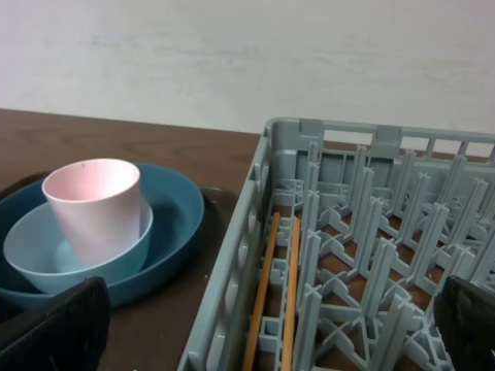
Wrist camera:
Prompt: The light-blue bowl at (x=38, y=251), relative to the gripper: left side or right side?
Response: The answer is left.

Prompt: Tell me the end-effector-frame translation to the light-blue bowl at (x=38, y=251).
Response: Measured from the fingertips in the end effector's frame, the light-blue bowl at (x=38, y=251) lies 8.3in to the left, 4.4in down and 7.0in forward.

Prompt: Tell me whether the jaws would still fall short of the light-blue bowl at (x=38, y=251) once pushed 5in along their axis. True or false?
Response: True.

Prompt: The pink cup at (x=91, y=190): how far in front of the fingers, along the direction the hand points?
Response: About 8.3in, forward only.

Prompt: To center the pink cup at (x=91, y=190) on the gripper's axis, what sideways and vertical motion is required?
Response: Aligning the claw with the pink cup at (x=91, y=190) in gripper coordinates takes 6.6in to the left and 2.5in down.

